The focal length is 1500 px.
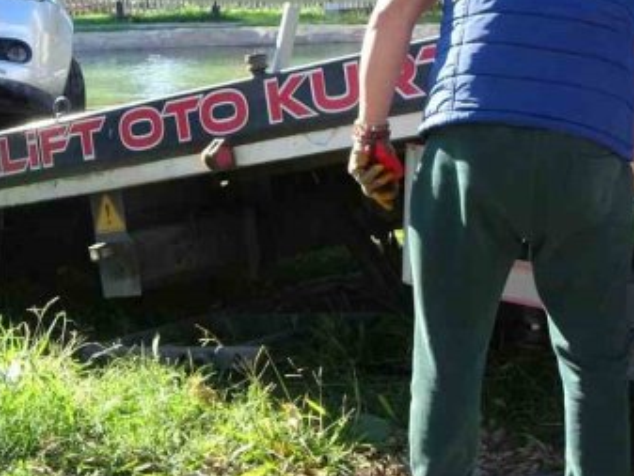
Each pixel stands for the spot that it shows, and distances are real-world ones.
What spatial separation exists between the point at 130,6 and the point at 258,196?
29.2 metres

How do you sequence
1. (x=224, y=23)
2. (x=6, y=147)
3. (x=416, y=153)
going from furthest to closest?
(x=224, y=23) > (x=6, y=147) > (x=416, y=153)

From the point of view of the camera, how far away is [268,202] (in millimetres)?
5512

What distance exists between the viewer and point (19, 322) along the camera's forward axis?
6.01 metres

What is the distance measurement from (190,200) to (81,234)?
2.32 ft

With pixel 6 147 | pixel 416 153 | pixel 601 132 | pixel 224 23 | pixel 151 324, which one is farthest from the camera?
pixel 224 23

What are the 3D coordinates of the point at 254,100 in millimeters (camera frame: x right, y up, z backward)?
(-185, 410, -4462)

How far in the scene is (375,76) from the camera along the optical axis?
3372 mm

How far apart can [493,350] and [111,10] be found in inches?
1156

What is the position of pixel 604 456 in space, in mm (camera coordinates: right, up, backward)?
(630, -478, -3371)

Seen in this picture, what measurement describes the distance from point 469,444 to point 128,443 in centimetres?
120

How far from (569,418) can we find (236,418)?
1.35 metres

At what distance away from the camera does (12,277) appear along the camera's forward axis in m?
6.26

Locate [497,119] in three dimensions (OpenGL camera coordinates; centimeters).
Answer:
(38, 25, -318)

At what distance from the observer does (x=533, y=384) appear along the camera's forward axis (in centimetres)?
489

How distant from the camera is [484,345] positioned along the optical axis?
3.42 meters

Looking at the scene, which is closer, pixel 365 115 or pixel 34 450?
pixel 365 115

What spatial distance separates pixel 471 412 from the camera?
3439 millimetres

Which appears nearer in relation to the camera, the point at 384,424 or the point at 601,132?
the point at 601,132

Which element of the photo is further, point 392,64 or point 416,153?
point 416,153

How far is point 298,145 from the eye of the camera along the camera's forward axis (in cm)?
443

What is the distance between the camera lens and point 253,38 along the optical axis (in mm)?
25871

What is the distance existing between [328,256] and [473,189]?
10.7 feet
